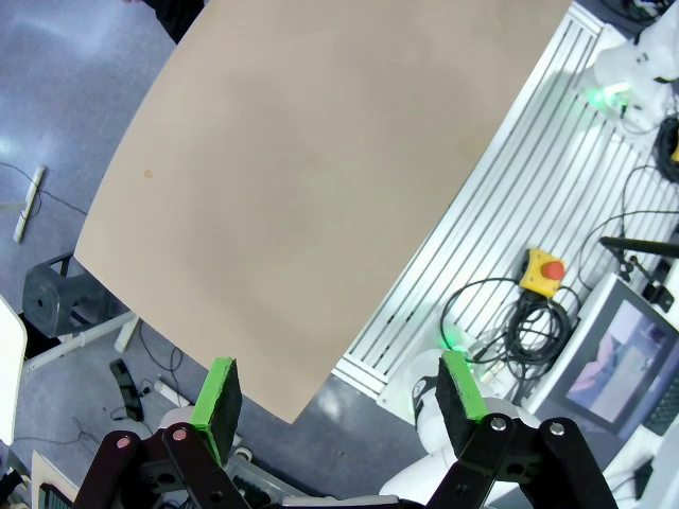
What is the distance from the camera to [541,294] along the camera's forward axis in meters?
0.69

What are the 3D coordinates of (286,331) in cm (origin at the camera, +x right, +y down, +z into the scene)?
(-9.2, 12.4, 67.6)

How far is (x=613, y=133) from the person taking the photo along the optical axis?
0.68 metres

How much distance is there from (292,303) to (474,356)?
0.39 metres

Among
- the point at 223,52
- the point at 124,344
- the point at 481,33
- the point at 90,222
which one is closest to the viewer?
the point at 481,33

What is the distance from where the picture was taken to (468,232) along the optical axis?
2.467 ft

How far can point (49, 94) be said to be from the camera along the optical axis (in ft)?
5.27

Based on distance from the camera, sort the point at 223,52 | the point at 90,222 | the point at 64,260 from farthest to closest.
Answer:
1. the point at 64,260
2. the point at 90,222
3. the point at 223,52

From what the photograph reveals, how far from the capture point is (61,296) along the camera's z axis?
50.71 inches

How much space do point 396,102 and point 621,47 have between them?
51.9cm

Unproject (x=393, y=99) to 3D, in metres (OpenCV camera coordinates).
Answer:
(0.091, -0.272, 0.603)

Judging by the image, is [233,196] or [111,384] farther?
[111,384]

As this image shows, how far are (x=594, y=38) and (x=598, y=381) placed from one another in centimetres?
79.6

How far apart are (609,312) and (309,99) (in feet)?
2.43

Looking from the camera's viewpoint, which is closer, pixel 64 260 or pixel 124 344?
pixel 64 260

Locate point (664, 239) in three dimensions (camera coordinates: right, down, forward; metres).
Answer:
(0.796, -0.055, 0.697)

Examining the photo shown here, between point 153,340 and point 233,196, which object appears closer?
point 233,196

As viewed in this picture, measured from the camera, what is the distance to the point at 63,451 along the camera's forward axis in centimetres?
193.2

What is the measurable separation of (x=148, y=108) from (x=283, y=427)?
1.51 metres

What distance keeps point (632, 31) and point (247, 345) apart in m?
2.14

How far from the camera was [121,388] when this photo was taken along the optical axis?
5.581ft

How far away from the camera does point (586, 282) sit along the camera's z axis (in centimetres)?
73.6

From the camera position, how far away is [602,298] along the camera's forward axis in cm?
67.7
